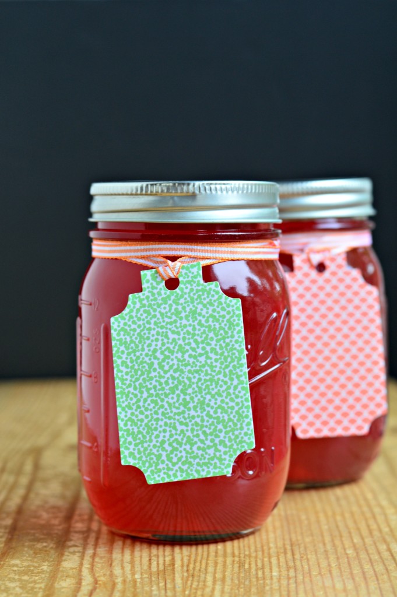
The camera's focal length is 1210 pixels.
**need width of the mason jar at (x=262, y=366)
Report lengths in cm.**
7.8 centimetres.

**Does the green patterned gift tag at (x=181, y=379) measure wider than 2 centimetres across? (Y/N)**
Y.

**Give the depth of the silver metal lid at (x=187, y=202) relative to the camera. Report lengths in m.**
0.441 metres.

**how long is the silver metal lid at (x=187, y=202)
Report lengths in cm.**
6.9 centimetres.

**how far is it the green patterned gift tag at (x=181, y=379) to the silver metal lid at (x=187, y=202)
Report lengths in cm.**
6.5 centimetres.

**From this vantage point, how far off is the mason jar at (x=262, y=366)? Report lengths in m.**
0.457 metres.

